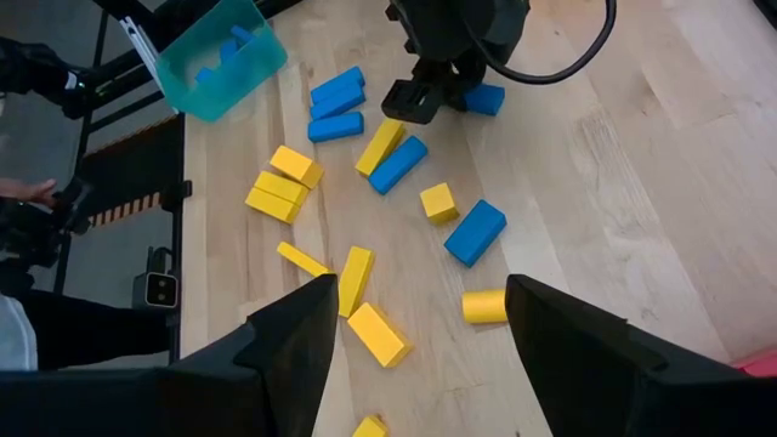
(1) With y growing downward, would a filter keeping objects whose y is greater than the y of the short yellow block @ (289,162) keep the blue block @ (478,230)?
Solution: Yes
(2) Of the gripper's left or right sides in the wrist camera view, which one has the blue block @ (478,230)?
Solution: Right
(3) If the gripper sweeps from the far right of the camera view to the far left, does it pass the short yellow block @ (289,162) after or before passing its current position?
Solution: After
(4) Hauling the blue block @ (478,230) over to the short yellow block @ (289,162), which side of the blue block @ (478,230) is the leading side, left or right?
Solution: Left
